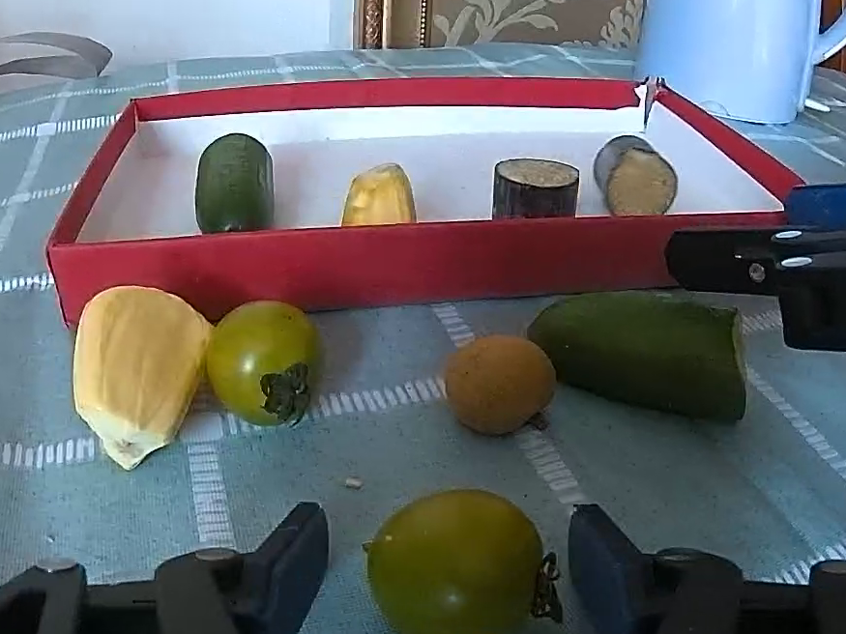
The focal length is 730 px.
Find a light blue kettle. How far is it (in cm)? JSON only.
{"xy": [734, 2], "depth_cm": 49.7}
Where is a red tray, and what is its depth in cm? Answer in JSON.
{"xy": [454, 158], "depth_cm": 37.7}
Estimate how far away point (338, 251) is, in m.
0.236
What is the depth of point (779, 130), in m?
0.521
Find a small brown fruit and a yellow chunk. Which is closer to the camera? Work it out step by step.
Small brown fruit: at (497, 381), depth ~ 19.7 cm
Yellow chunk: at (137, 368), depth ~ 17.5 cm
Depths: 17.5 < 19.7
Answer: yellow chunk
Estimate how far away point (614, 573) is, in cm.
10.1
